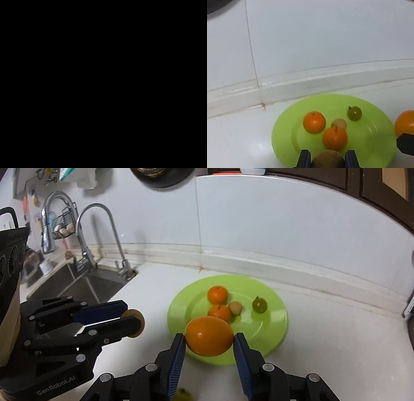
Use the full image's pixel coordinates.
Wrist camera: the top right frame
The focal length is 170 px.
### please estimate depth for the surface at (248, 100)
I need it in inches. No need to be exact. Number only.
15

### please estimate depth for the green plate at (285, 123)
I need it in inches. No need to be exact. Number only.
12

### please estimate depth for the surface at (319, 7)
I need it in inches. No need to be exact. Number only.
13

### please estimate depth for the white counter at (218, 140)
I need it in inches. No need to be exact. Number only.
12

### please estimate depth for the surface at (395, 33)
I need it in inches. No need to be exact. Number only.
16

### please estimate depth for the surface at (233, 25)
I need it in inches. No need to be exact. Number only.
12

